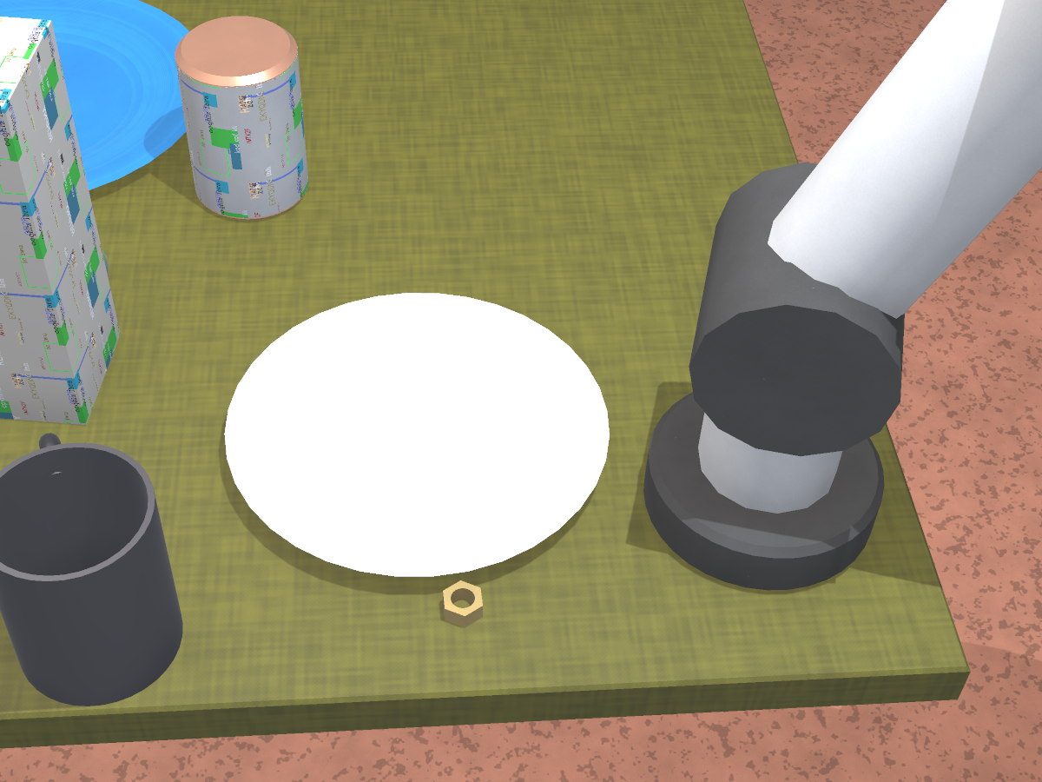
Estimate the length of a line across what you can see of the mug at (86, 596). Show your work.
True size ~ 13.1 cm
Edge pixels: (51, 433), (110, 702)
Size in the image = sqrt((110 - 51)**2 + (702 - 433)**2) = 275 px
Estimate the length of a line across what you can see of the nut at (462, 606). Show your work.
True size ~ 2.3 cm
Edge pixels: (462, 581), (462, 626)
Size in the image = 626 - 581 = 45 px
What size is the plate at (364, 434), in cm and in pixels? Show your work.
True size ~ 21.1 cm
Edge pixels: (225, 434), (609, 434)
Size in the image = 609 - 225 = 384 px
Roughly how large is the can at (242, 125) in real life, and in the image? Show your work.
True size ~ 12.6 cm
Edge pixels: (233, 17), (250, 219)
Size in the image = sqrt((250 - 233)**2 + (219 - 17)**2) = 203 px
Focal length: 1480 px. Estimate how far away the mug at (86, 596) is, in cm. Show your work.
Distance = focal length * true size / size in the image = 1480 * 13.1 / 275 = 70.5 cm
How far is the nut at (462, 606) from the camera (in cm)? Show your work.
Distance = focal length * true size / size in the image = 1480 * 2.3 / 45 = 75.6 cm
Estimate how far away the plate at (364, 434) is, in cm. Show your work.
Distance = focal length * true size / size in the image = 1480 * 21.1 / 384 = 81.3 cm
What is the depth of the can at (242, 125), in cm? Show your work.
Distance = focal length * true size / size in the image = 1480 * 12.6 / 203 = 91.9 cm
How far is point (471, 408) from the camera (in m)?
0.849
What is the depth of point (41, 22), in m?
0.728
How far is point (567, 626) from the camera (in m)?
0.752
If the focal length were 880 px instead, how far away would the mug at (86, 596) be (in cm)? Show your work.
Distance = focal length * true size / size in the image = 880 * 13.1 / 275 = 41.9 cm
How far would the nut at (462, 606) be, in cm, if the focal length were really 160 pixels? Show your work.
Distance = focal length * true size / size in the image = 160 * 2.3 / 45 = 8.2 cm
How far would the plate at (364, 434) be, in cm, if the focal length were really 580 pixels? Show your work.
Distance = focal length * true size / size in the image = 580 * 21.1 / 384 = 31.9 cm
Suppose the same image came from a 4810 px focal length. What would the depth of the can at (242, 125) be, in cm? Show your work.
Distance = focal length * true size / size in the image = 4810 * 12.6 / 203 = 298.6 cm
